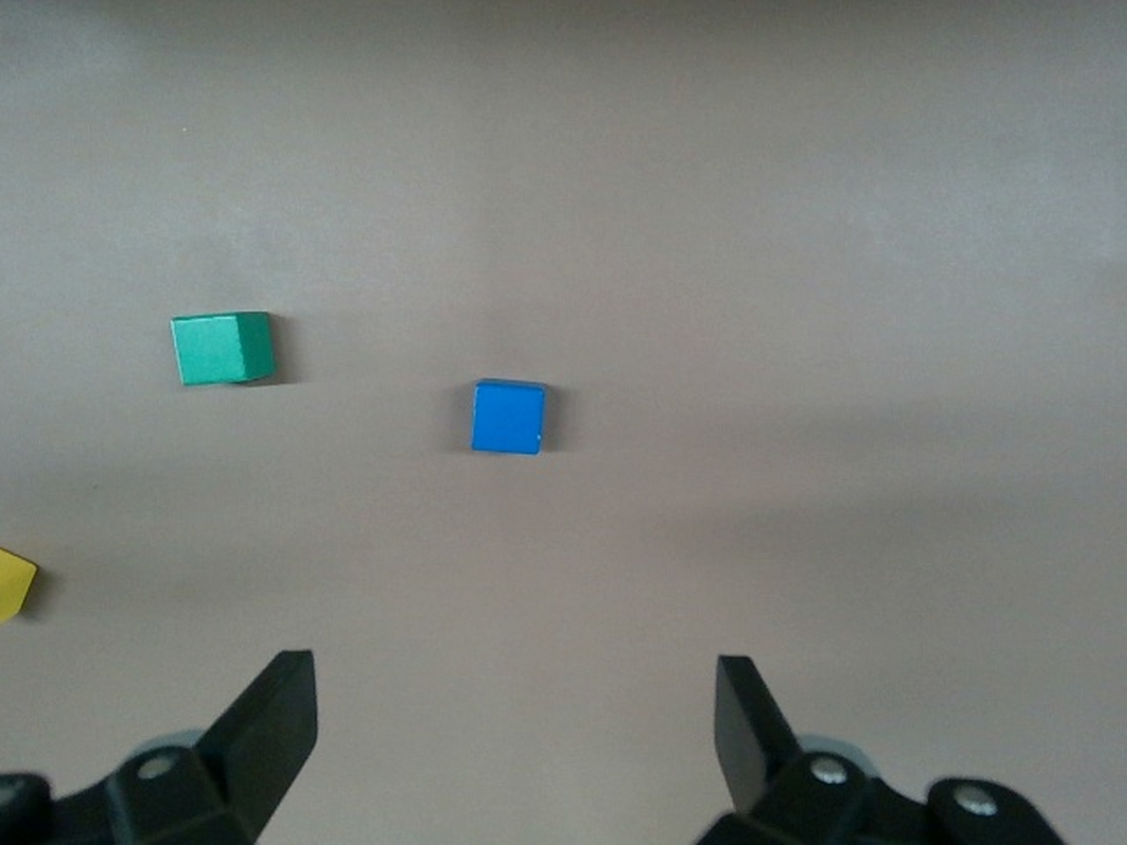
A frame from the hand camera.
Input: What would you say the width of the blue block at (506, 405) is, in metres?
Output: ~0.050 metres
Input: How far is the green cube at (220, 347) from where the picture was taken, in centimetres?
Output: ~49.1 centimetres
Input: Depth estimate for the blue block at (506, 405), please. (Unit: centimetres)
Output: ~49.4 centimetres
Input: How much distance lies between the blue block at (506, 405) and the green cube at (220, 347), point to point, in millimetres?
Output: ~211 millimetres
